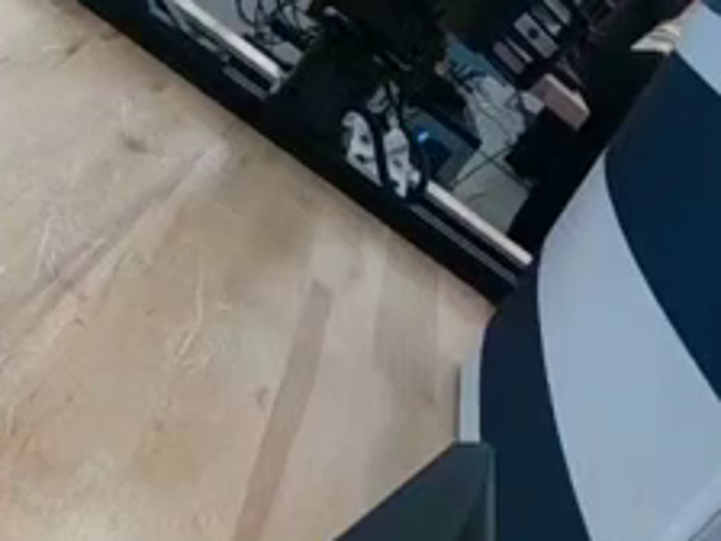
Seen from the camera, the point at (558, 465) lies at a depth of three hundred eighty-nine millimetres.
Relative to the point at (149, 214), the point at (384, 268) is further back by one hundred forty-seven millimetres.
Comparing the point at (503, 249) with the point at (217, 185), the object at greater depth is the point at (503, 249).
Seen from the camera, the point at (529, 359) lies at a depth of four hundred eighty-five millimetres.
The depth of the point at (561, 523) is three hundred sixty-one millimetres.
Straight-line distance, the point at (217, 185) to the point at (529, 359): two hundred thirty millimetres.
